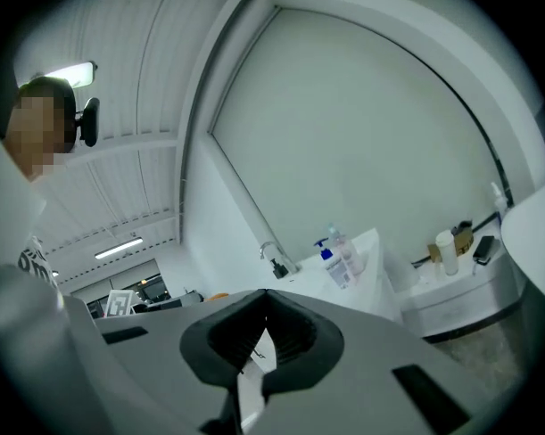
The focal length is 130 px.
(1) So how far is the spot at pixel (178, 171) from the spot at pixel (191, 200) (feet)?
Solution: 1.4
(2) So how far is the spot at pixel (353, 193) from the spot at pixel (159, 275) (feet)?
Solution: 14.1
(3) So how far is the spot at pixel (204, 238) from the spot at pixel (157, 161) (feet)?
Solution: 4.0
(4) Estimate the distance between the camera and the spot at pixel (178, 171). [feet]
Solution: 5.1
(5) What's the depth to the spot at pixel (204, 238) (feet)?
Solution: 5.7
